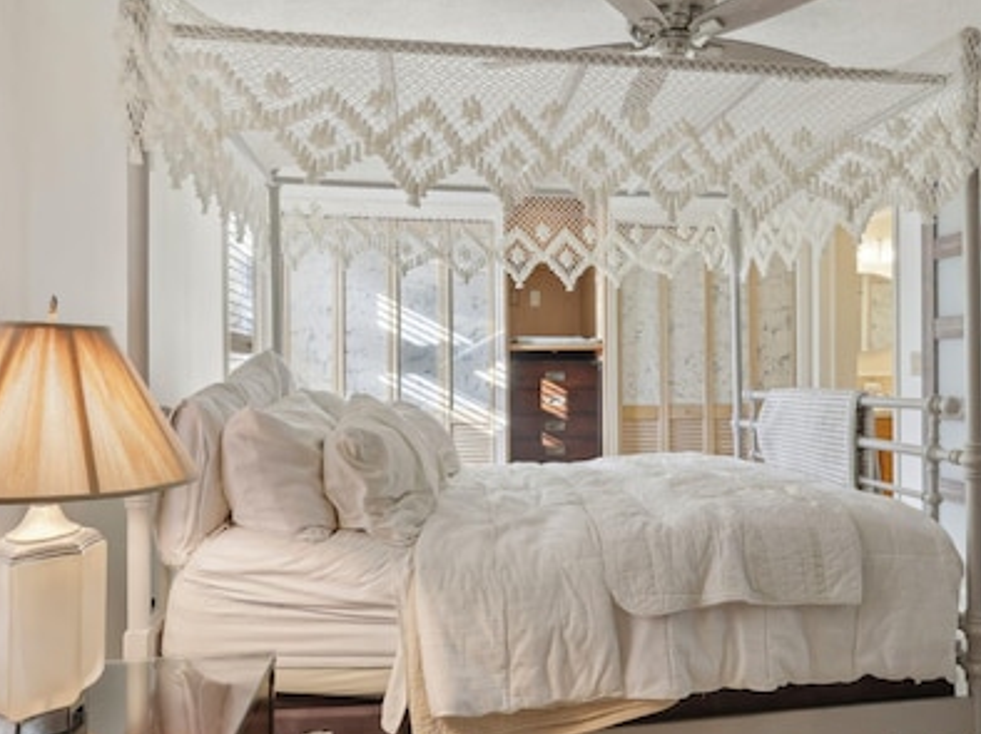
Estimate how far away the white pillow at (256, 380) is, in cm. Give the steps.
Endpoints: (224, 382), (279, 353)
Physical span ≈ 20.9 cm
Apparent span = √((279 - 224)² + (382 - 353)²) = 62 px
Focal length ≈ 830 px
Depth = focal length · physical span / apparent span = 830 · 20.9 / 62 = 279.8 cm
